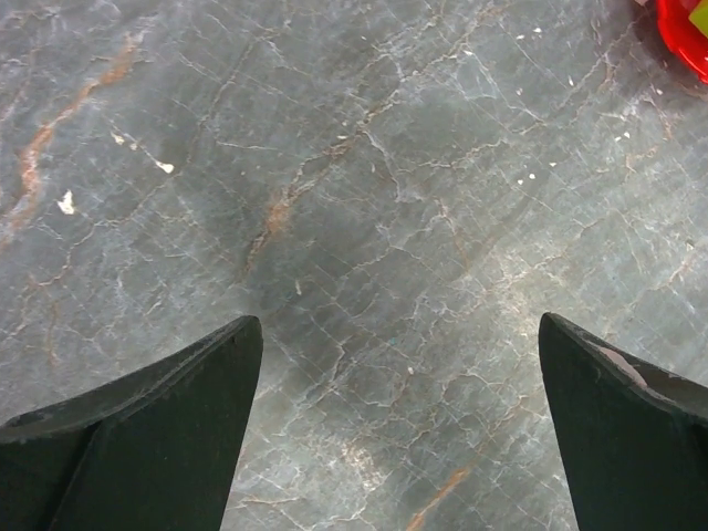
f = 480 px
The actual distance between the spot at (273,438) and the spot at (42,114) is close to 18.9 centimeters.
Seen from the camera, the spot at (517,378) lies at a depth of 25.3 centimeters.
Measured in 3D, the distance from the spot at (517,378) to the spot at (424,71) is 17.1 centimeters.
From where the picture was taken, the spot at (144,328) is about 24.2 centimeters away.
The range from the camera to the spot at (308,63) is 24.0 centimeters.
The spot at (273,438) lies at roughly 24.8 centimeters from the camera.
